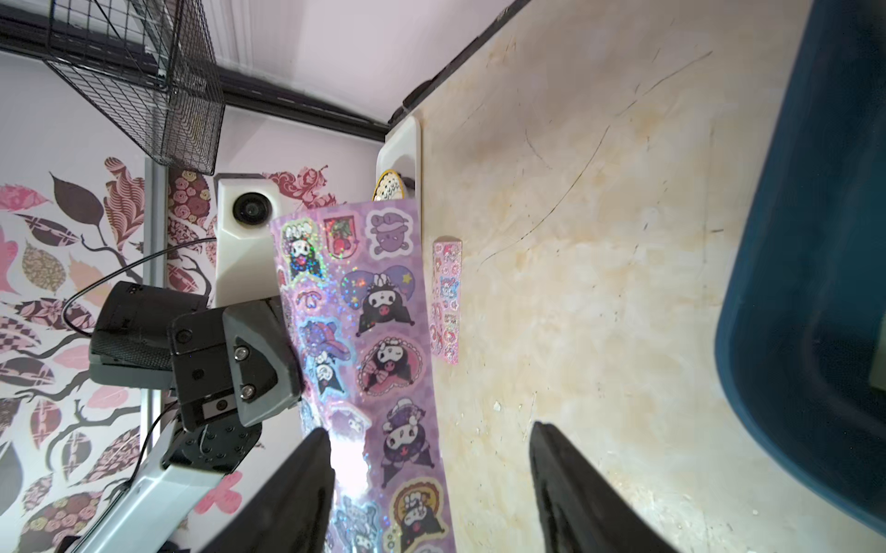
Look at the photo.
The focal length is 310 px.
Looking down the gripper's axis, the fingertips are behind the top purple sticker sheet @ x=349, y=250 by 1.9 in.
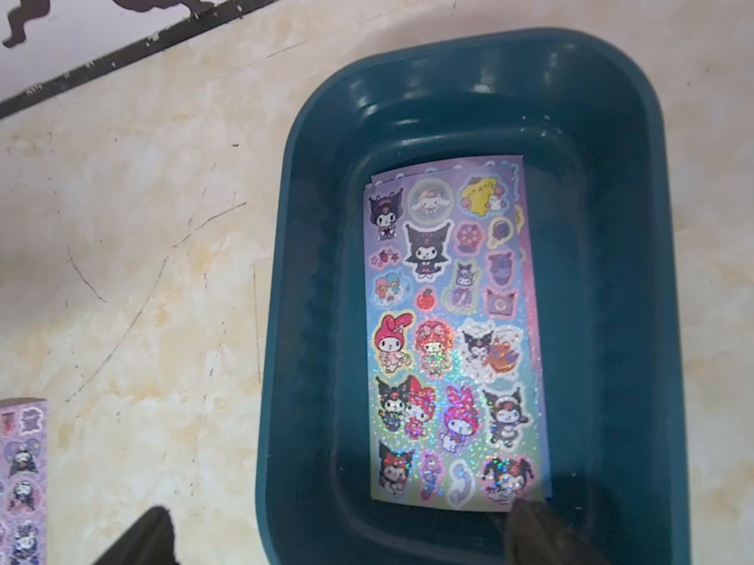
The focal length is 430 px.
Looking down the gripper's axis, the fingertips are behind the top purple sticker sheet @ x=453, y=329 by 5.3 in.
